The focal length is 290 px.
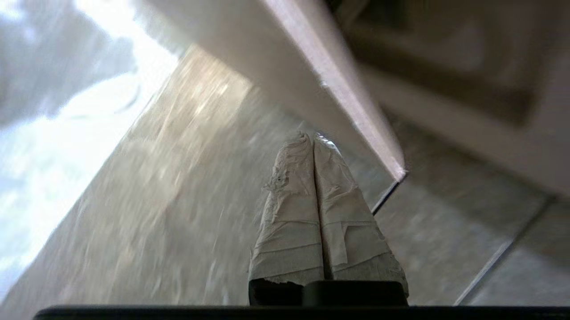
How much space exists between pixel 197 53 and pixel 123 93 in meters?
0.136

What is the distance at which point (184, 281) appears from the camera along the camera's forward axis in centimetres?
30.9

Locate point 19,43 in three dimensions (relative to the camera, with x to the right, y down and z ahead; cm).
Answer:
(-33.4, -15.1, 35.9)

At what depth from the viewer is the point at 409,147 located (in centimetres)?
23.6

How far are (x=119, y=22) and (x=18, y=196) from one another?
12.31 inches

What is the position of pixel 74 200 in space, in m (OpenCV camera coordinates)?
(-0.368, 0.066, 0.498)

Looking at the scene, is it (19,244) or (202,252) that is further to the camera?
(19,244)

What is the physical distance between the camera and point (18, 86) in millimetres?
378

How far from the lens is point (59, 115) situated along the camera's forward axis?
1.387ft

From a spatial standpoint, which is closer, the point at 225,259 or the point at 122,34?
the point at 225,259

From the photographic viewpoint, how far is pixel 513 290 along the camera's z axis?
0.176 m

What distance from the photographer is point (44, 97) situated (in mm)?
400

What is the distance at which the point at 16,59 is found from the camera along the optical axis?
36.5cm

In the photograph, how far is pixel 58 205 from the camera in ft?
1.591

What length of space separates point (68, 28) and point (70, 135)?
0.159 meters

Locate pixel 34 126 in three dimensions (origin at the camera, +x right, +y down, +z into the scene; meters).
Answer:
(-0.362, -0.052, 0.410)

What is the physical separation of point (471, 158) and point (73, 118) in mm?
520

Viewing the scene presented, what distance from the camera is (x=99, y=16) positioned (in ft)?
1.289

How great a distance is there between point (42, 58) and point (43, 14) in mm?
57

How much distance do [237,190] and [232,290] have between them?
10.0cm

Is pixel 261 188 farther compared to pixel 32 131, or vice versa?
pixel 32 131
